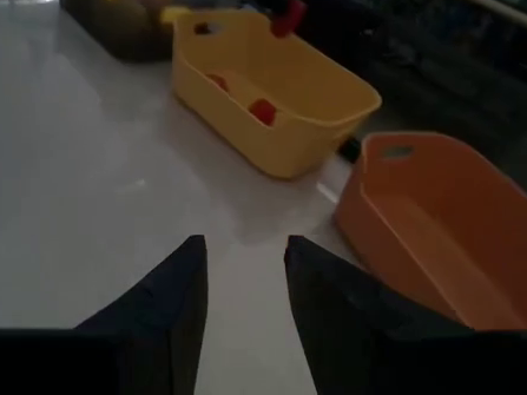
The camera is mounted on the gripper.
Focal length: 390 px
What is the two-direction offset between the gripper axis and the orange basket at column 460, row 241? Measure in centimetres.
Right 21.4 cm, down 11.4 cm
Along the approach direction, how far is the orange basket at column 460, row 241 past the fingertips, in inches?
8.4 in
